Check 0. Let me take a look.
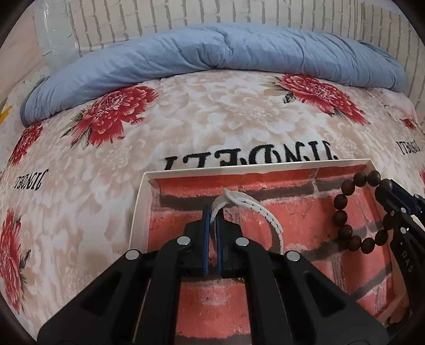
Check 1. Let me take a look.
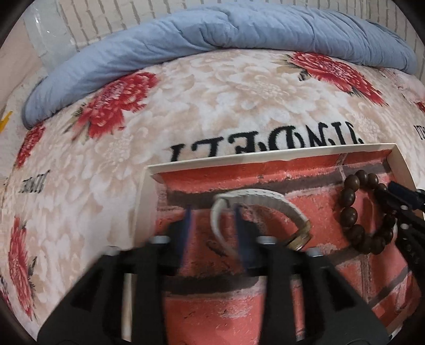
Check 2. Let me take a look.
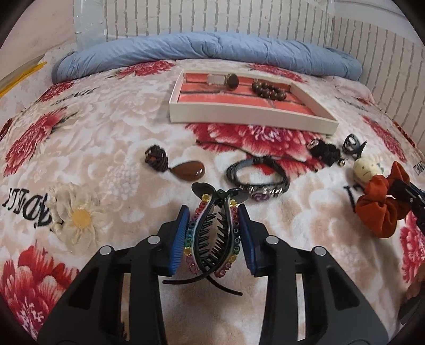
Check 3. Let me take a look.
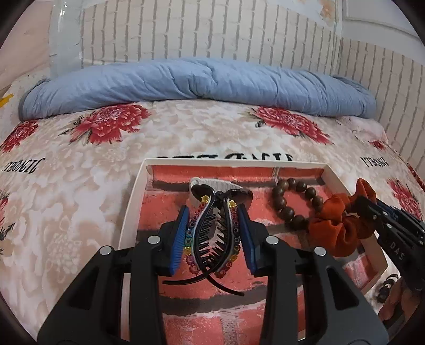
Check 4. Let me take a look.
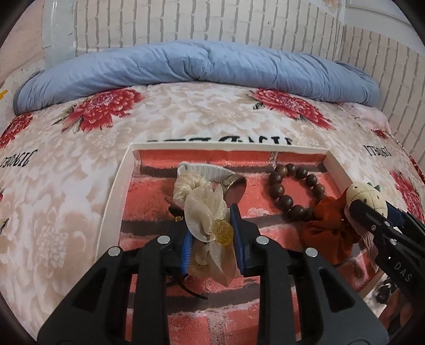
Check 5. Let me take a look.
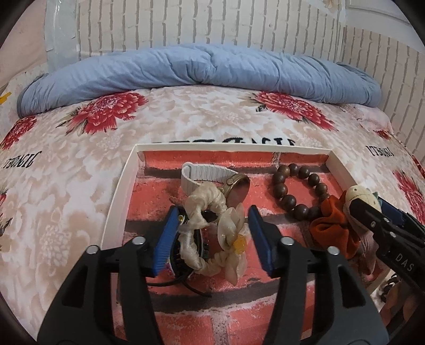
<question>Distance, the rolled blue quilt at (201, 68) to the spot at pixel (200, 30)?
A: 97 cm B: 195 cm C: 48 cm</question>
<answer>C</answer>
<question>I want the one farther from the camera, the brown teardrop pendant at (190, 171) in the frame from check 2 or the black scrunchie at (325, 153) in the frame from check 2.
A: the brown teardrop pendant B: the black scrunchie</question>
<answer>B</answer>
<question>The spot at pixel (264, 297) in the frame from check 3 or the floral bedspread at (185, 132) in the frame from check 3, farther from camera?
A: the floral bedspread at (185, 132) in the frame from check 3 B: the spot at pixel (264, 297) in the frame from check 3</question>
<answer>A</answer>
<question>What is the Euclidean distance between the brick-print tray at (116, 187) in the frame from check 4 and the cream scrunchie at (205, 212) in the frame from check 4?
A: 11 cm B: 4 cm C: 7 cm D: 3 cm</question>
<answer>A</answer>
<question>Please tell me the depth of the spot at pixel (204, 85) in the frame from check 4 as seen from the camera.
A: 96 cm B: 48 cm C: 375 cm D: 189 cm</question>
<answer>B</answer>
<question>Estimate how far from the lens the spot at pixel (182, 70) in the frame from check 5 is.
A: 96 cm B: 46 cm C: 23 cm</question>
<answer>B</answer>
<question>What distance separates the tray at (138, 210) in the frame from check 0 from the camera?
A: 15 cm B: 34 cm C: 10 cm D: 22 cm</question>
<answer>A</answer>
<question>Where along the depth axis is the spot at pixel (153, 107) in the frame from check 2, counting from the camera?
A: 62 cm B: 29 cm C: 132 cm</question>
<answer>B</answer>
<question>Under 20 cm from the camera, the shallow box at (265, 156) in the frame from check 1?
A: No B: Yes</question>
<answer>B</answer>
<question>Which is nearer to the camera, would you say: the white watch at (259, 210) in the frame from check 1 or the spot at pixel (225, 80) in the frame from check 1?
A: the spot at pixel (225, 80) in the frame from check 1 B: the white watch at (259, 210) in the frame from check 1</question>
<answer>B</answer>
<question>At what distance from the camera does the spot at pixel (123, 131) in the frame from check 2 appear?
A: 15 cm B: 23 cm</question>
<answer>B</answer>
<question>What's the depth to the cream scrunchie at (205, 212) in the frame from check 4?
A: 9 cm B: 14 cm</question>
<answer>A</answer>
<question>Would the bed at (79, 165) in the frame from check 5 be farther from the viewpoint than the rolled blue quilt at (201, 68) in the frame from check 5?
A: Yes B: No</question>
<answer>B</answer>
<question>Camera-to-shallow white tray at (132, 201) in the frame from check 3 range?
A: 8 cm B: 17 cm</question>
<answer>B</answer>
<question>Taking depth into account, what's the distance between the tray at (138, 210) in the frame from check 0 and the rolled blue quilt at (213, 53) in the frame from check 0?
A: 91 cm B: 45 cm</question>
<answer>B</answer>
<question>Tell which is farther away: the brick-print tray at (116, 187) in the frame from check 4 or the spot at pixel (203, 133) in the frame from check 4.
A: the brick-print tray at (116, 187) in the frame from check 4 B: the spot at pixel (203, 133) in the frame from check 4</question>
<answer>B</answer>
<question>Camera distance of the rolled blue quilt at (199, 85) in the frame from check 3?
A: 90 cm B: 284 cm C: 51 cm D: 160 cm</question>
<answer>C</answer>
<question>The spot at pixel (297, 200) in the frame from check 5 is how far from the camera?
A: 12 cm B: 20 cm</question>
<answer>B</answer>
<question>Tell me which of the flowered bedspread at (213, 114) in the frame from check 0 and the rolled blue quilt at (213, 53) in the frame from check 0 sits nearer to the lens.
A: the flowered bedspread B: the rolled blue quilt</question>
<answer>A</answer>
